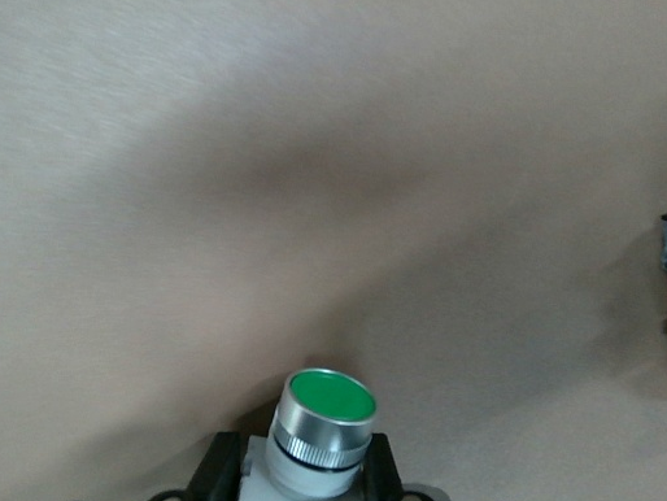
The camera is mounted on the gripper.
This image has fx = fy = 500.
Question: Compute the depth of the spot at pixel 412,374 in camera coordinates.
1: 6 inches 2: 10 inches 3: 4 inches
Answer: 1

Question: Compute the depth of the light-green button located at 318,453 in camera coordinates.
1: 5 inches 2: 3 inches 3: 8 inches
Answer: 1

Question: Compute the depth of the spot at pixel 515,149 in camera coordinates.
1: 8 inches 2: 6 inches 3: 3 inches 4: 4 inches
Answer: 2

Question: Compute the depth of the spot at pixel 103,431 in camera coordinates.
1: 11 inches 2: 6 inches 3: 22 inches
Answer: 2

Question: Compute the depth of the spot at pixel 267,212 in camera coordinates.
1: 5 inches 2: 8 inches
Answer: 1

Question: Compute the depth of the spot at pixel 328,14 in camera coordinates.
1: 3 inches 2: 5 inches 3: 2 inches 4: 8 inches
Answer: 2

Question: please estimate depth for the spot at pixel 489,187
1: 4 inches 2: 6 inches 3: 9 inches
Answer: 2

